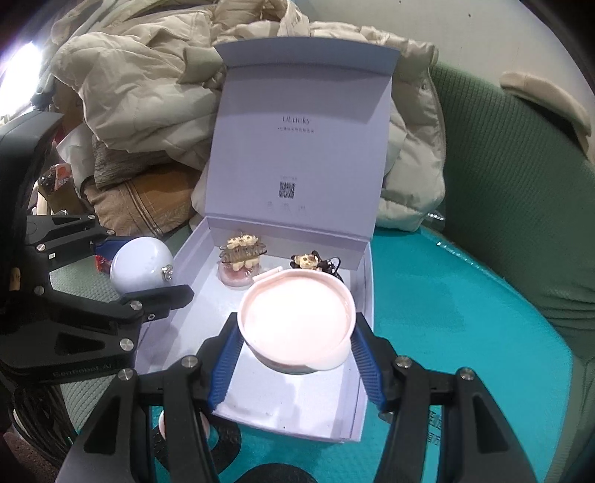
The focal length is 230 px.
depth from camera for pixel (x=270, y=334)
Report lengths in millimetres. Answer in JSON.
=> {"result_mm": 105}
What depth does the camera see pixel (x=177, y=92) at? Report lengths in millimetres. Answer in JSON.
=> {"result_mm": 226}
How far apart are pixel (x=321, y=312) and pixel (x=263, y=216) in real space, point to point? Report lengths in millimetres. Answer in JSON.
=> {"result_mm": 193}
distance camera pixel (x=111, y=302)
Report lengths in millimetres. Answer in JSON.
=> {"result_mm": 90}
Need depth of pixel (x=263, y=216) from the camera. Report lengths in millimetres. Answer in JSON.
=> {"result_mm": 281}
